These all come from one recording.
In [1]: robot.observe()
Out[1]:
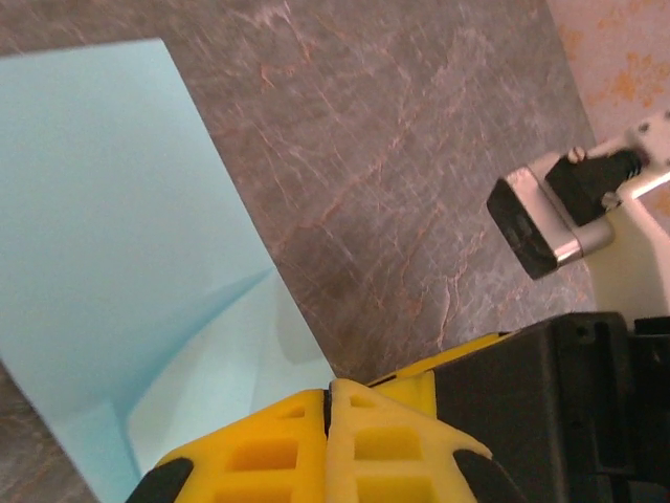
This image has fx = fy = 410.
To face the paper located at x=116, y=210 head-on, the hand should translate 77 millimeters left and 23 millimeters up.
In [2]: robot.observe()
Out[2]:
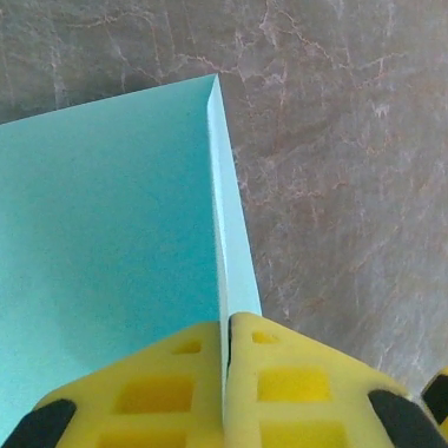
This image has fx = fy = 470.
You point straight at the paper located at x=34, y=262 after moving 46 millimeters left and 6 millimeters up.
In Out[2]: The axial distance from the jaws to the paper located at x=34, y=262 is 16 millimeters.
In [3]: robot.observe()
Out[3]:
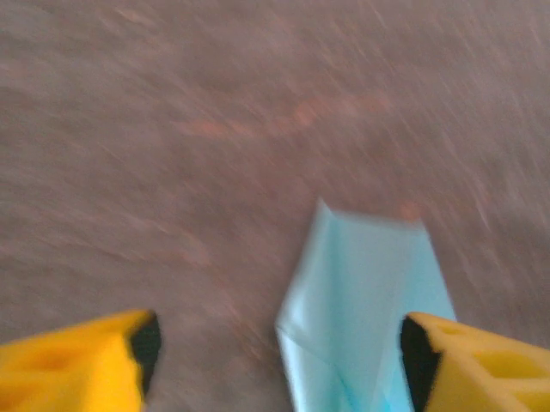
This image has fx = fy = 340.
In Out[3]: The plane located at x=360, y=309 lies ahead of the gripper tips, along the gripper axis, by 103 millimeters.
